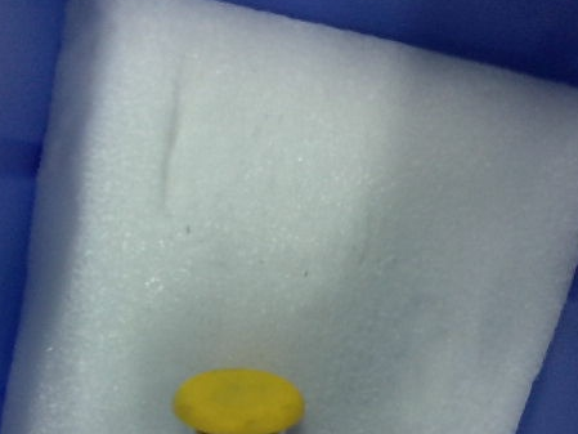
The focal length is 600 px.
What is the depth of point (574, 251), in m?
0.19
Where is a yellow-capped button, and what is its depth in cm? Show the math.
Position in the image: (224, 402)
Edges: (174, 403), (303, 403)
Apparent size = 303 − 174 = 129 px
True size ≈ 3.8 cm
Depth = focal length × true size / apparent size = 600 × 3.8 / 129 = 17.7 cm
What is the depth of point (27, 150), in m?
0.18
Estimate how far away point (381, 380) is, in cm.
19.5
